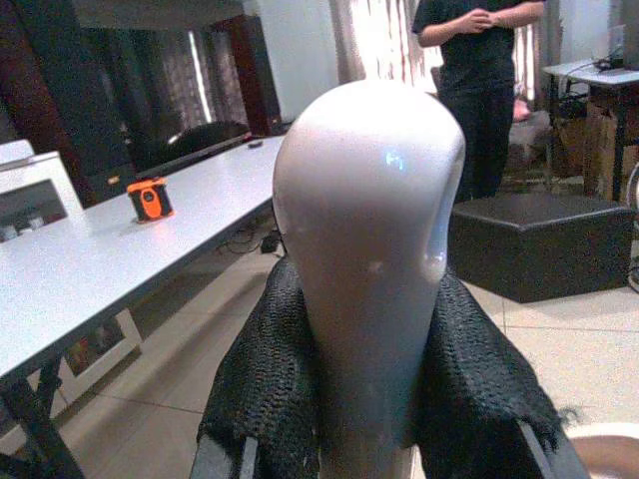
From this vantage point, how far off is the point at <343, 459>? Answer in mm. 75
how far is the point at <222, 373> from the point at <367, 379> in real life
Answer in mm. 24
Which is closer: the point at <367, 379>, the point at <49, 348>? point at <367, 379>
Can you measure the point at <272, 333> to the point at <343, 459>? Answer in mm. 30
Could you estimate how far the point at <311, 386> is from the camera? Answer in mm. 61
